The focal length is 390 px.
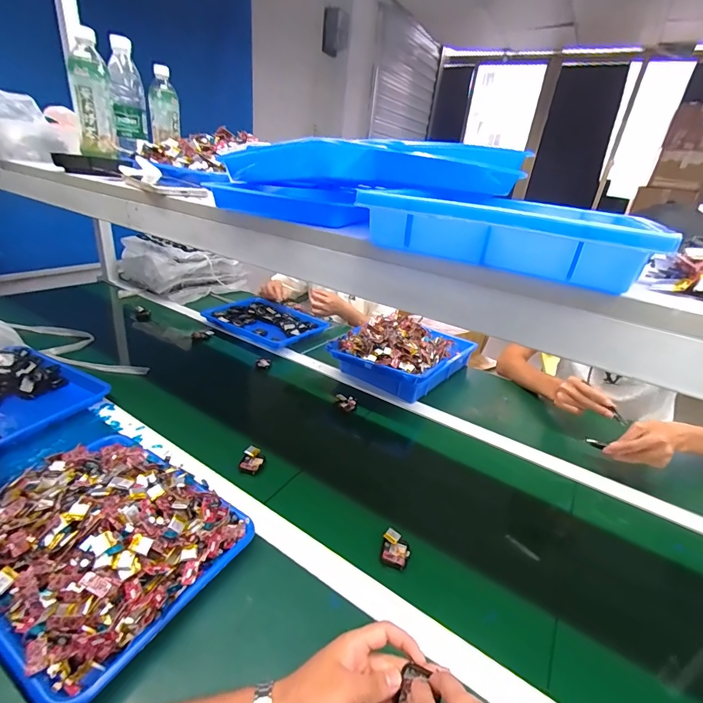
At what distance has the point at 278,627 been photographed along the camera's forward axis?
463 millimetres

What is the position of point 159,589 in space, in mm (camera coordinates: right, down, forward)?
(-208, 258, 418)

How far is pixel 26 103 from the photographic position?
0.72 metres

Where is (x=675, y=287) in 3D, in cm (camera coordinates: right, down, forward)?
(23.4, -4.6, 27.9)

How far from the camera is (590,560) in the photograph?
1.00m

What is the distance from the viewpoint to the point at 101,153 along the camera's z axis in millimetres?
671

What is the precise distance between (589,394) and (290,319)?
2.538ft

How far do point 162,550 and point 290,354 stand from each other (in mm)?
607

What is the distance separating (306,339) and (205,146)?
555 millimetres

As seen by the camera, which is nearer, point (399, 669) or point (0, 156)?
point (399, 669)

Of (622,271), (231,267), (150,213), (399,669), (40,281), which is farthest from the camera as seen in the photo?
(40,281)

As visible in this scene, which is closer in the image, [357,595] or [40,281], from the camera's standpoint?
[357,595]

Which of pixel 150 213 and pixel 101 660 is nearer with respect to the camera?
pixel 101 660

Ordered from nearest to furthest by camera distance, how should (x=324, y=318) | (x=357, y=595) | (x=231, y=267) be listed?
(x=357, y=595) < (x=324, y=318) < (x=231, y=267)

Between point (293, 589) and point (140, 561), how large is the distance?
0.601 ft

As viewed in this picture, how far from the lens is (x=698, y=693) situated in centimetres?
65.3

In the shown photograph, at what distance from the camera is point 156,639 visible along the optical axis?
0.41m

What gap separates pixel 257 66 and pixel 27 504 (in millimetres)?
2274

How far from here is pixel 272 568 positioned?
487 millimetres

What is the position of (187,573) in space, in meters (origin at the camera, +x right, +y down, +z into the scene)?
(-0.188, 0.254, 0.441)

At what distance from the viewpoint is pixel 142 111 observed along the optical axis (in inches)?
28.22

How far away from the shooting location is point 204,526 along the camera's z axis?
0.50 meters

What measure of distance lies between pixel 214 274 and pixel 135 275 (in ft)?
0.87
